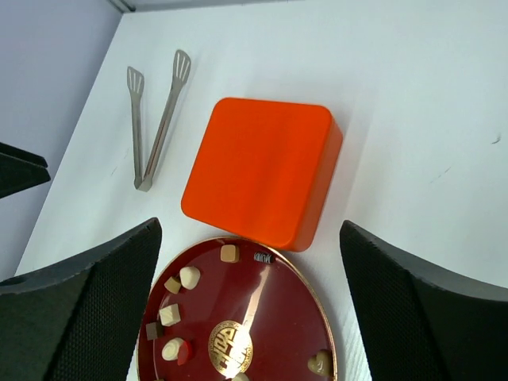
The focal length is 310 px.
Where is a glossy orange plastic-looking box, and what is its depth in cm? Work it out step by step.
Position in the image: (258, 184)
Edges: (242, 235), (286, 102)
Size in pixels = √((286 − 242)² + (235 − 102)²) = 140 px
Real size ≈ 18.0 cm
Depth = focal length × real size / size in pixels = 310 × 18.0 / 140 = 39.9 cm
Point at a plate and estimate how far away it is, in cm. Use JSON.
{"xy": [255, 321], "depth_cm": 41.5}
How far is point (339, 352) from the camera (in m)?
0.36
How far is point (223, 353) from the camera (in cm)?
42.4
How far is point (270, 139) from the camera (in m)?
0.40
